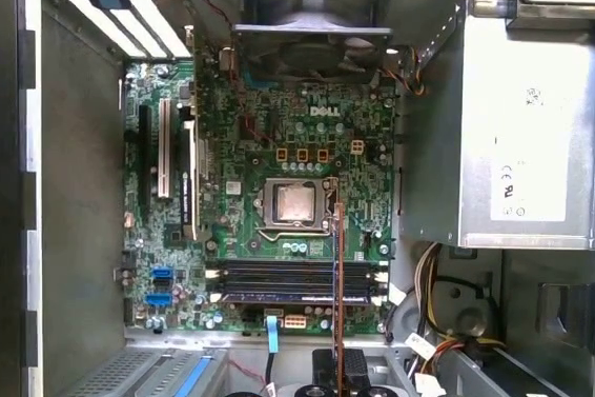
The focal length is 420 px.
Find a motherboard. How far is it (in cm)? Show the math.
Location: (241, 164)
Opposite edges: (125, 186), (391, 195)
Apparent span = √((391 − 125)² + (195 − 186)²) = 266 px
True span ≈ 24.3 cm
Depth = focal length × true span / apparent span = 420 × 24.3 / 266 = 38.4 cm
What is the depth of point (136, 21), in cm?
29.9
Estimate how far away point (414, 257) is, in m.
0.390
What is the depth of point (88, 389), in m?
0.295
